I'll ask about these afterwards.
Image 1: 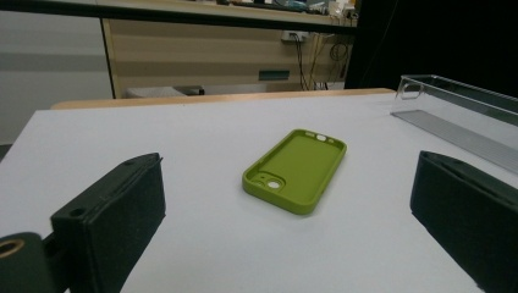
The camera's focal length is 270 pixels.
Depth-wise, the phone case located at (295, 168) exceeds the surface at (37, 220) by 9.5 centimetres.
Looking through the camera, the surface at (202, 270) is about 18.1 centimetres away.
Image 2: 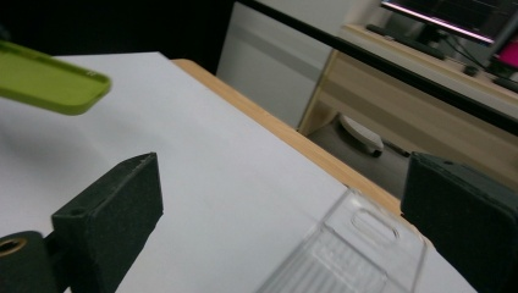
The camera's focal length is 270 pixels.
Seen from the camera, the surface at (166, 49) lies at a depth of 156.3 centimetres.
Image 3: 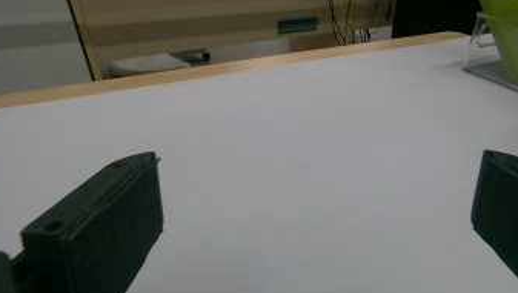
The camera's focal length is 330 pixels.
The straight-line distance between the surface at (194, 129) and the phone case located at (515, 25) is 36.8 centimetres.
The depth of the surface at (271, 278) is 17.9 centimetres.
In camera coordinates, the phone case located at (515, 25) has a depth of 35.1 centimetres.
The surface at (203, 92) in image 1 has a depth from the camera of 162.6 centimetres.
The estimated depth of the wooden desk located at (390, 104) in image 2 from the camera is 131.7 centimetres.
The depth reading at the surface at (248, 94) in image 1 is 57.6 centimetres.
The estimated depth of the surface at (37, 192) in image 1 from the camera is 22.9 centimetres.
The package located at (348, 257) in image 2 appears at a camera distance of 32.6 centimetres.
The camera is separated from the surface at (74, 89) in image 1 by 123.1 centimetres.
